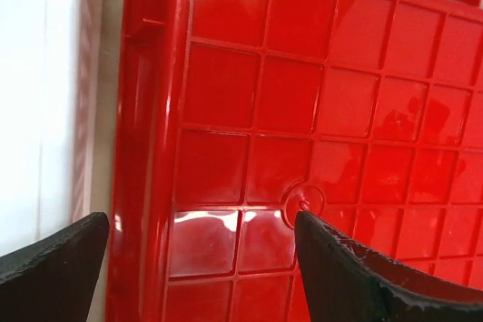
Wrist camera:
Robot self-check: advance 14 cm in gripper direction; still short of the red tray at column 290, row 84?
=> No
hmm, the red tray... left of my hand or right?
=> Right
